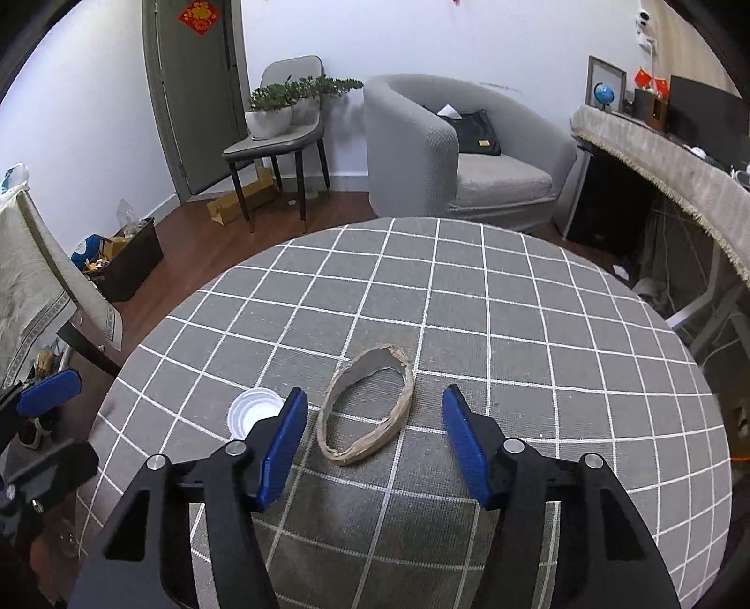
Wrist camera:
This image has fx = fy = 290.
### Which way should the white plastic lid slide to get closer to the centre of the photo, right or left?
right

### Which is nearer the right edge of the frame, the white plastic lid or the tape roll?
the tape roll

